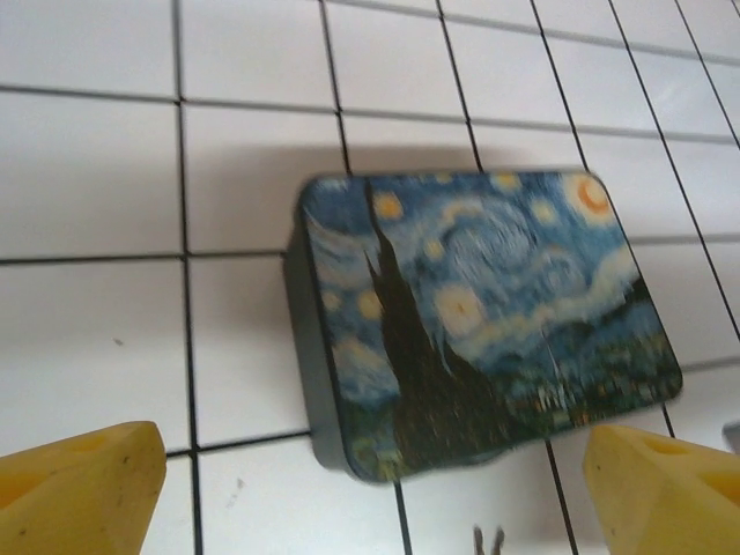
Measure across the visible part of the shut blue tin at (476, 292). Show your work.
Actual size ≈ 12.6 cm
Edges: (455, 172), (504, 452)
Size in pixels = √((504 − 455)² + (452 − 172)²) = 284 px
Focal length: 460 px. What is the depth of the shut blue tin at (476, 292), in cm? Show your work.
Distance from the camera = focal length × actual size / size in pixels = 460 × 12.6 / 284 = 20.4 cm
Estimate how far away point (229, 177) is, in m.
0.27
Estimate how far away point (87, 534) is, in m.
0.07
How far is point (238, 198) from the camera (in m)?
0.26
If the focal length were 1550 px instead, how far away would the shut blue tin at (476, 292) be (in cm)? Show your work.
Distance from the camera = focal length × actual size / size in pixels = 1550 × 12.6 / 284 = 68.8 cm
